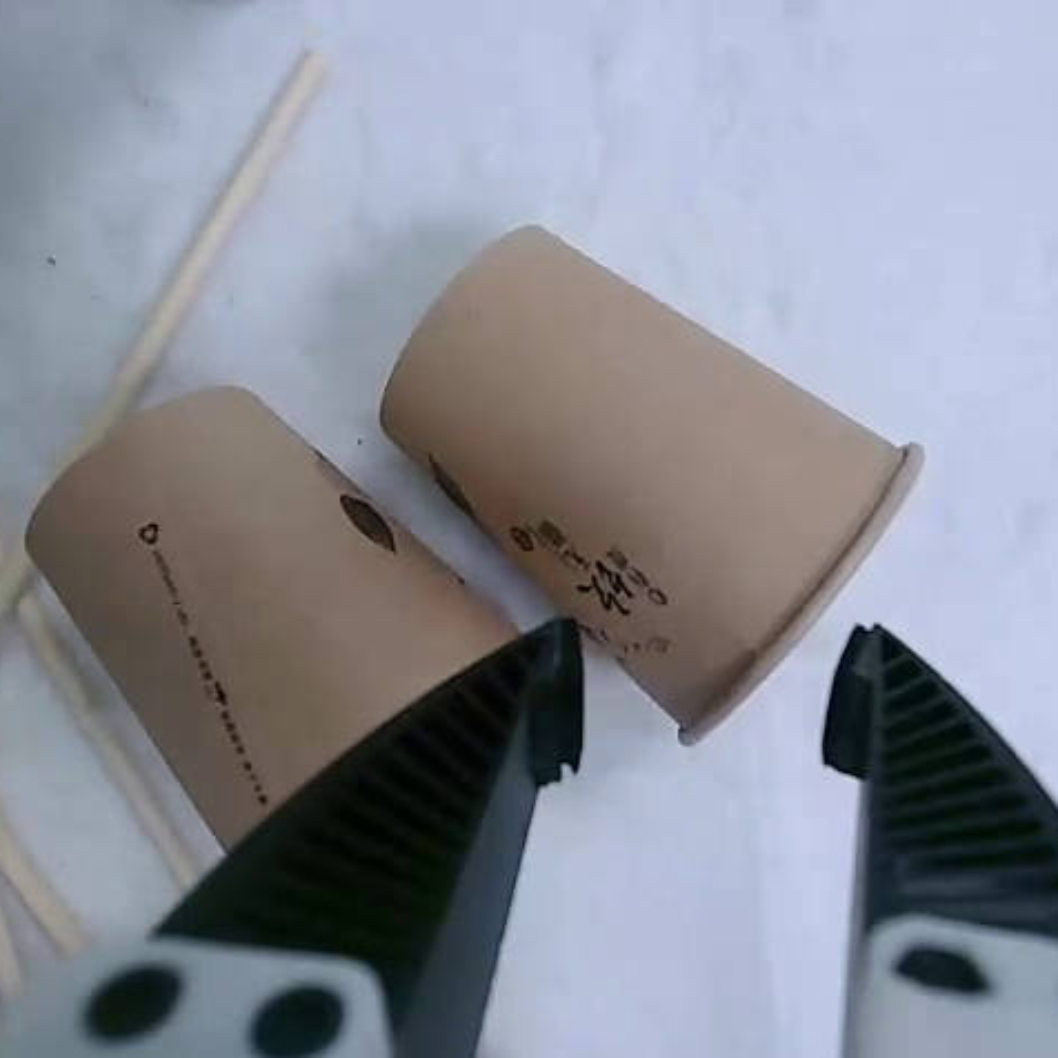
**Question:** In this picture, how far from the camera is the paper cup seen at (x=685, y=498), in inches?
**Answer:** 6.7 in

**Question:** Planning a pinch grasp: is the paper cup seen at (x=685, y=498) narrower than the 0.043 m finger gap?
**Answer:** no

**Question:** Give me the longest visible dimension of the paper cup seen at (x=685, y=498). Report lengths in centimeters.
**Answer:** 8.6 cm

